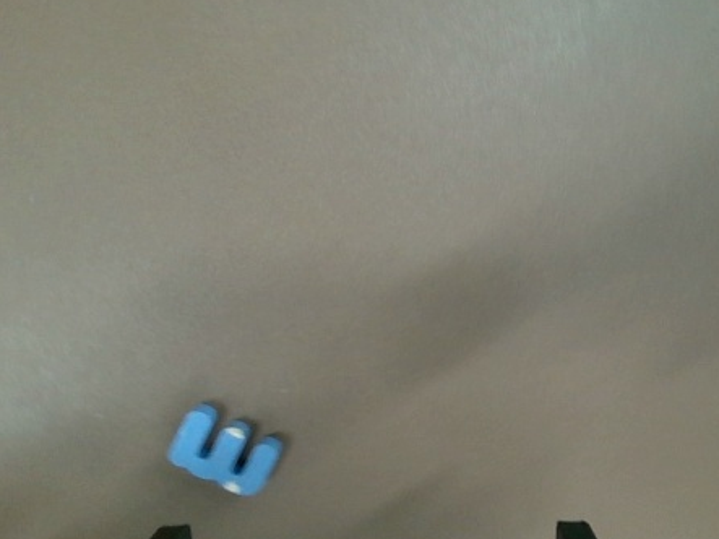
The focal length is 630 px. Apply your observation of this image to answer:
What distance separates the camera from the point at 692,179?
0.718ft

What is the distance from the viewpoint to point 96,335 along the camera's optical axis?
0.796 ft

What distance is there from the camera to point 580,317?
22.8cm

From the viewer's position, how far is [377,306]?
23.3cm

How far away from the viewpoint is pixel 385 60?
0.730 ft

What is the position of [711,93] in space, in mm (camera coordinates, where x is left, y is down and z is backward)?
(-125, -63, -215)

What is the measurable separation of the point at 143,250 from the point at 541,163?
14.8 centimetres

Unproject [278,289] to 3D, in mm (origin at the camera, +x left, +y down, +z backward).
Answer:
(29, 8, -235)

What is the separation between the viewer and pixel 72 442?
24.9cm

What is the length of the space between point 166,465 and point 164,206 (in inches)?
3.91

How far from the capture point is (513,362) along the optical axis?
0.232m

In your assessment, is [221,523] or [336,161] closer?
[336,161]

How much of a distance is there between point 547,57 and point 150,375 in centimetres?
18.6

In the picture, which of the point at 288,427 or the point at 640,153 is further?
the point at 288,427

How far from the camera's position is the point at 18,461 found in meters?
0.251

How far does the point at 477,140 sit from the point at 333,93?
0.053 meters

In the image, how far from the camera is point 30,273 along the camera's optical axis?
9.51 inches

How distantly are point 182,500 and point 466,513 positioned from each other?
112 millimetres

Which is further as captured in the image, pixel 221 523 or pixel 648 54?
pixel 221 523

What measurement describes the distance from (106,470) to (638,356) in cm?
21.0

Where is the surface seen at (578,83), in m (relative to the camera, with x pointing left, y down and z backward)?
(-0.077, -0.065, -0.218)
